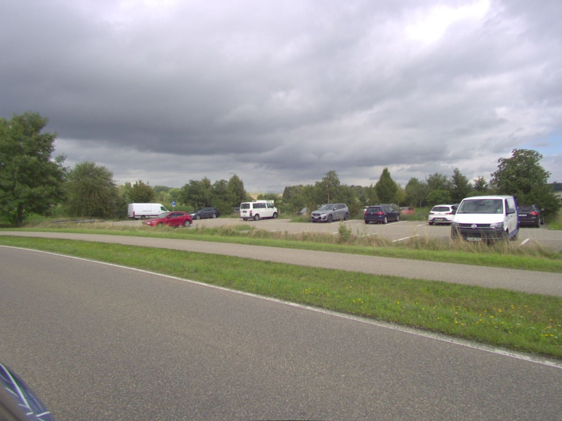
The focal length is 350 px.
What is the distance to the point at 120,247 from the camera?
54.9 feet

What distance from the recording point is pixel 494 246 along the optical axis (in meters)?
12.2

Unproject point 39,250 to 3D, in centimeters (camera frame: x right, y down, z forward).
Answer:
(-977, 158, 1454)

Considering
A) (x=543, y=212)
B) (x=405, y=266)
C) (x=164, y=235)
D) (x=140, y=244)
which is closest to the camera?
(x=405, y=266)

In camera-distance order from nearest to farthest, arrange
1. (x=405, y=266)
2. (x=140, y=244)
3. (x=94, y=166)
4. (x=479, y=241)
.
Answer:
(x=405, y=266)
(x=479, y=241)
(x=140, y=244)
(x=94, y=166)

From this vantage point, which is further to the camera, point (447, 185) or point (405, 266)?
point (447, 185)

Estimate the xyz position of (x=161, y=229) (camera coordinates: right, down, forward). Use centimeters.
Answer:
(-876, 141, 2614)

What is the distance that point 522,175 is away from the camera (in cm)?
2574

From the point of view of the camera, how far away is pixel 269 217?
39.2m

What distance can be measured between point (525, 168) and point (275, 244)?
20955 mm

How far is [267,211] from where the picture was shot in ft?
128

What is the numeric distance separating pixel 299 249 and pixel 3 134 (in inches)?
1486

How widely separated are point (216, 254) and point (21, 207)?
106 ft

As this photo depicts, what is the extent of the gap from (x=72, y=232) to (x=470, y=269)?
90.6 feet

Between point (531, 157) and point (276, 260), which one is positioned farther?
point (531, 157)

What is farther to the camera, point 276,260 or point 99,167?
point 99,167

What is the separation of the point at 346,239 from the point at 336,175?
69.0 ft

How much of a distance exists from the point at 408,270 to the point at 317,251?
185 inches

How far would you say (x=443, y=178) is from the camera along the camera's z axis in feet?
184

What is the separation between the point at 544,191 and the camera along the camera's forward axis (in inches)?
958

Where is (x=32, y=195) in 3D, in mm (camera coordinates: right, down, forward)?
(-23143, -1329, 33439)

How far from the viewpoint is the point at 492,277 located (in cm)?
793

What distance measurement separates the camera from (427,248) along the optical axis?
13369 mm
